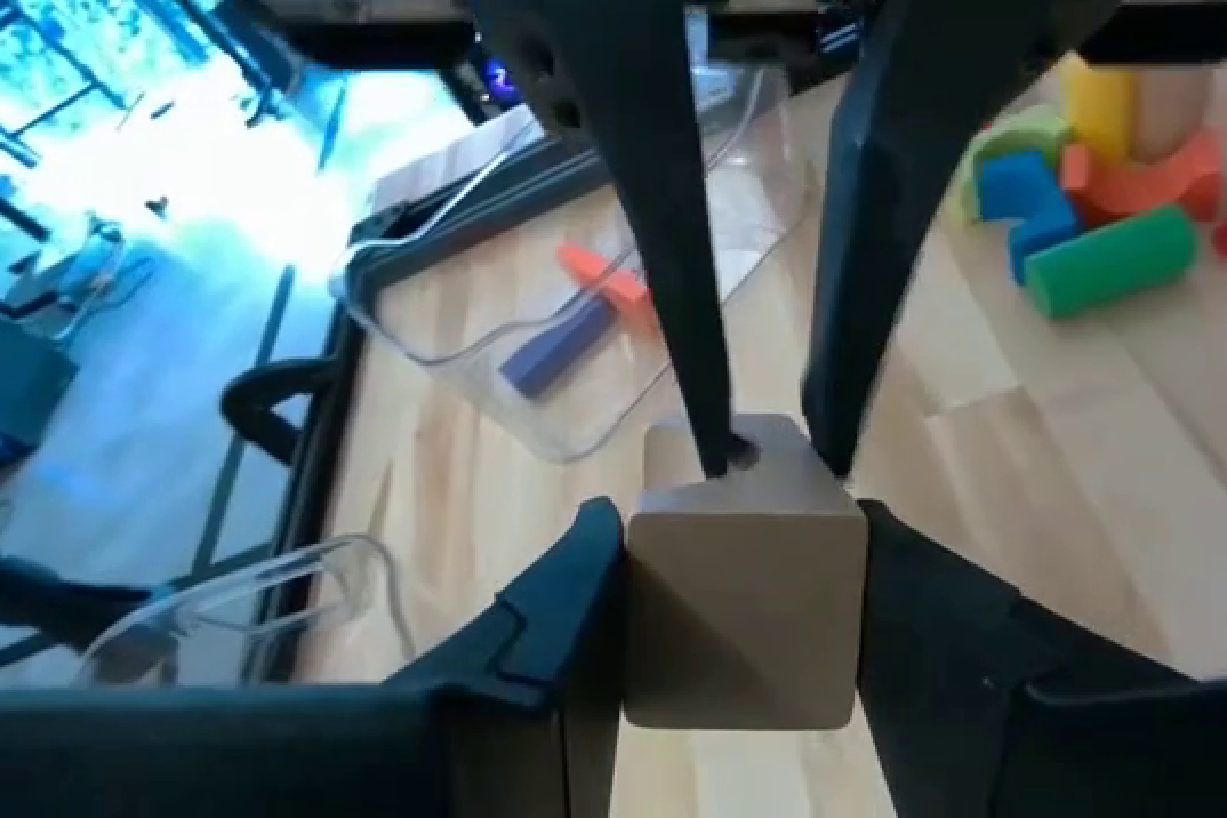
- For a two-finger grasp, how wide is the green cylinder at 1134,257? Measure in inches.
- It's about 1.2 in across.
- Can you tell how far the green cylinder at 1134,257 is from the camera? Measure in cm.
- Depth: 31.0 cm.
